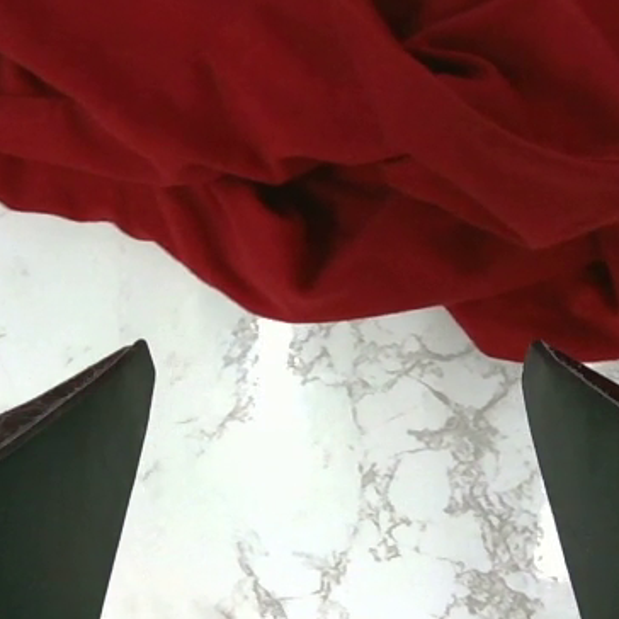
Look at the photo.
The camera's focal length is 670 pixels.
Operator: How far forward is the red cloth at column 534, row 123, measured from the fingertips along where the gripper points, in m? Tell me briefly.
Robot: 0.086 m or so.
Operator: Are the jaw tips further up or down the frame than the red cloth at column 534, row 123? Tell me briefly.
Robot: The jaw tips are further down in the frame.
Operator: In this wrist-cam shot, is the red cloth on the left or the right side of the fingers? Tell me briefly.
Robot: For the red cloth, it's right.
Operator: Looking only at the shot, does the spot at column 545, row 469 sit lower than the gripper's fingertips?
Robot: Yes.
